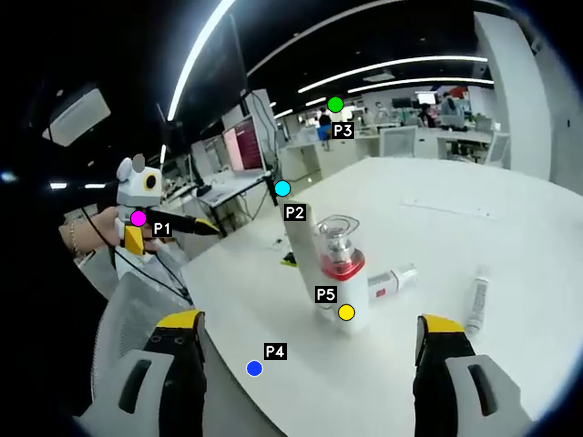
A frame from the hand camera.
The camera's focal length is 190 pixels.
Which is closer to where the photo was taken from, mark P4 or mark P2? mark P4
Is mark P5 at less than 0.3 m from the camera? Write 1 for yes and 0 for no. 1
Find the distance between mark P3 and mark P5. ~5.898 m
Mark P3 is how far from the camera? ~4.727 m
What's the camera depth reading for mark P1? ~0.235 m
